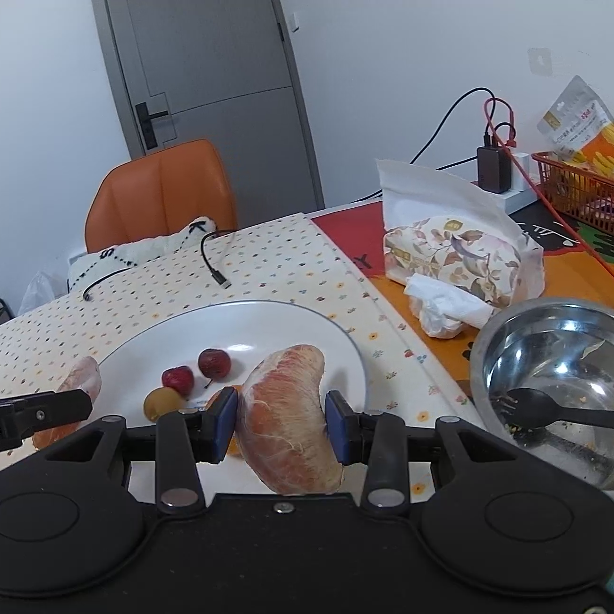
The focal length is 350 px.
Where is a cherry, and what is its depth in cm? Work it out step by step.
Position in the image: (215, 362)
Edge pixels: (198, 365), (231, 365)
Size in the image = 231 - 198 = 33 px
Real size ≈ 2.5 cm
Distance = focal length · real size / size in the image = 350 · 2.5 / 33 = 26.5 cm
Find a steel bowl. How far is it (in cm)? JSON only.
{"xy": [567, 378], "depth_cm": 16.7}
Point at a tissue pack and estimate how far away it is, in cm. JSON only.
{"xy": [458, 255], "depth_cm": 25.9}
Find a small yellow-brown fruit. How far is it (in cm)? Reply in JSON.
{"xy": [163, 402], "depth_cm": 22.3}
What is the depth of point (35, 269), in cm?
155.7
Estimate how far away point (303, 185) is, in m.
1.79
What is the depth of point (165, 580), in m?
0.04
